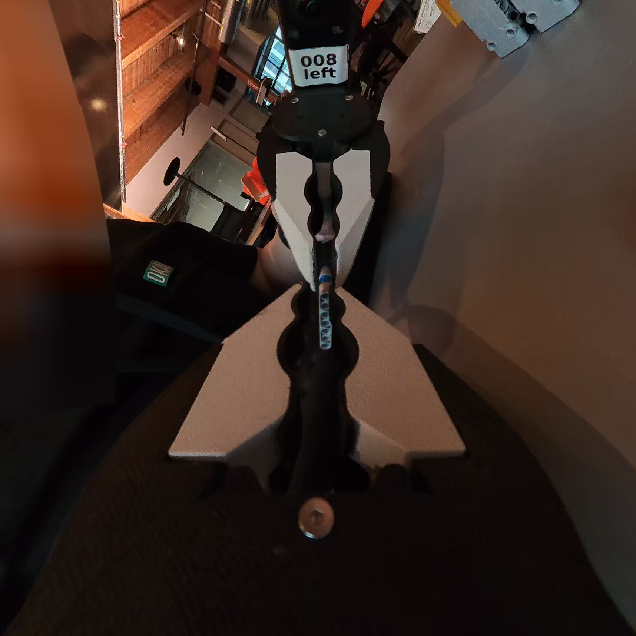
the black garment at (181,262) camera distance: 14.7 inches.
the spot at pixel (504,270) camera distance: 5.2 inches.
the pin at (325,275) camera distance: 6.5 inches.
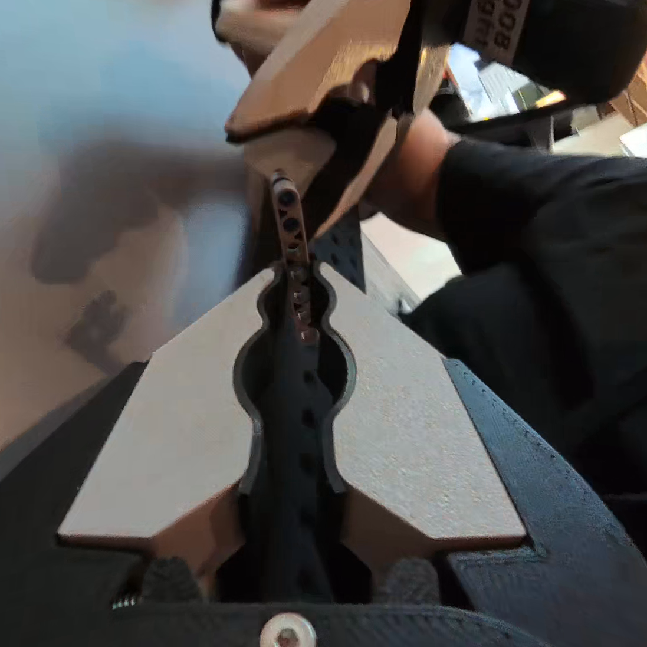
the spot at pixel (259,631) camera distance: 2.0 inches.
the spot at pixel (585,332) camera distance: 11.8 inches.
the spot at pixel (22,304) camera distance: 5.6 inches.
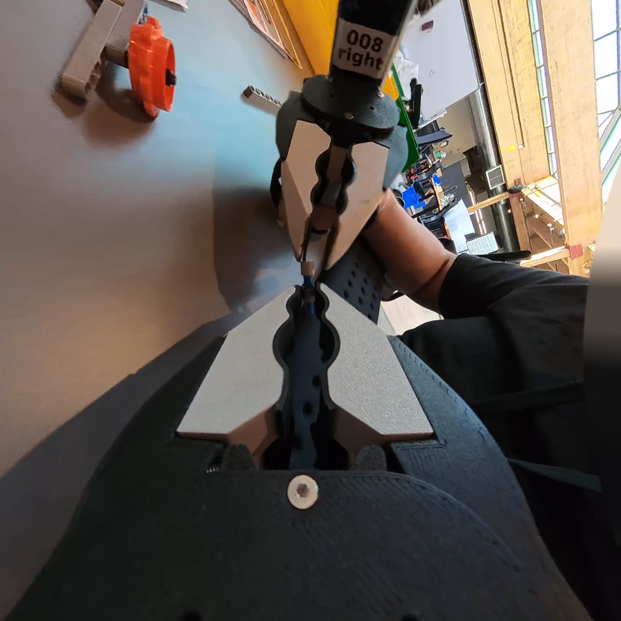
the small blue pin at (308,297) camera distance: 5.7 inches.
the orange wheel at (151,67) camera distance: 4.9 inches.
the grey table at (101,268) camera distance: 4.3 inches.
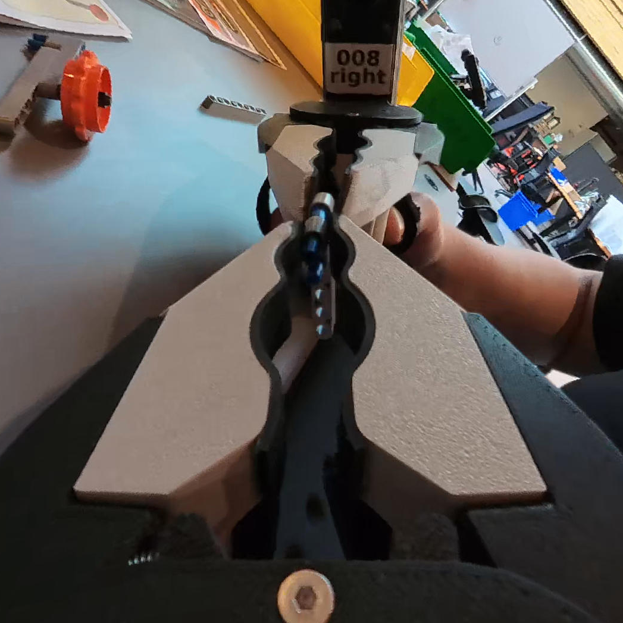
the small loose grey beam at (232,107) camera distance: 13.9 inches.
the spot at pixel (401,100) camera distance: 22.5 inches.
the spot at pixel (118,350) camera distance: 3.5 inches.
